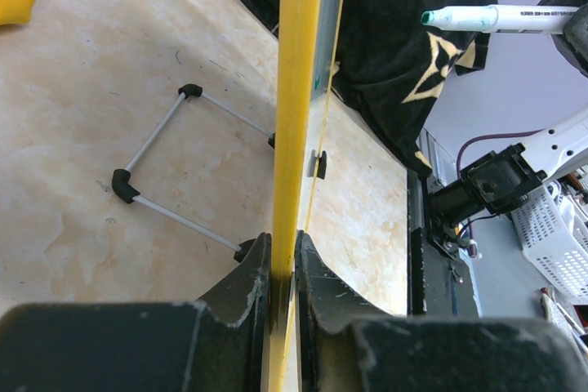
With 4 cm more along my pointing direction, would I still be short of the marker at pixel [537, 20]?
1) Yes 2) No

1)

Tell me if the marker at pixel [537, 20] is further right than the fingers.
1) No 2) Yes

2)

